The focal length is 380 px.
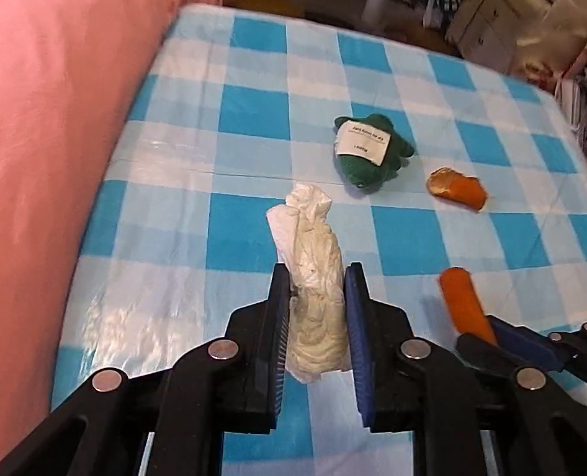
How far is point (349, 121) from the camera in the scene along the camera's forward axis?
0.279m

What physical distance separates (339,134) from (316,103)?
0.055m

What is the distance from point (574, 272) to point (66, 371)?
0.394 m

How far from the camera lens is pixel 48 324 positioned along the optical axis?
0.172 meters

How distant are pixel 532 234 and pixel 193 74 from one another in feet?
1.081

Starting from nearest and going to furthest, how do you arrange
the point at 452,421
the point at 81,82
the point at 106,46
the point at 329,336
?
the point at 452,421
the point at 329,336
the point at 81,82
the point at 106,46

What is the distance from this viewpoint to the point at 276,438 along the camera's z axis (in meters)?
0.183

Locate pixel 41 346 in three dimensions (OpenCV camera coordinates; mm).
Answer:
(-132, 62, 165)

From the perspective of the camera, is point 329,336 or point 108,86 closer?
point 329,336

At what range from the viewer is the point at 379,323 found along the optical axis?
92 millimetres

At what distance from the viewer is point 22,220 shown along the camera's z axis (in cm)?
17.1

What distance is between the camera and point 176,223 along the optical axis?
0.231 meters

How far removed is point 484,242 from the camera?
0.915ft

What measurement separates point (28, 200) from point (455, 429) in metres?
0.218

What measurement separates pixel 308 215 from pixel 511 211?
25.4 cm

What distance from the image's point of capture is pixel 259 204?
0.253 meters

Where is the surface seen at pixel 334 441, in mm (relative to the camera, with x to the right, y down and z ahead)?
(21, 113, 188)

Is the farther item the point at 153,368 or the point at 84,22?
the point at 84,22

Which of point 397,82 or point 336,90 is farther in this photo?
point 397,82

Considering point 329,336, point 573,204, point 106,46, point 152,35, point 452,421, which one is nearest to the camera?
point 452,421

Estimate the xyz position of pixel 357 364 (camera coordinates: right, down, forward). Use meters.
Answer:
(0.014, 0.029, 0.083)

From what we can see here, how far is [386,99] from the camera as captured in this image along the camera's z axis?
33.8cm

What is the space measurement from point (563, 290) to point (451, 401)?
28.8 centimetres
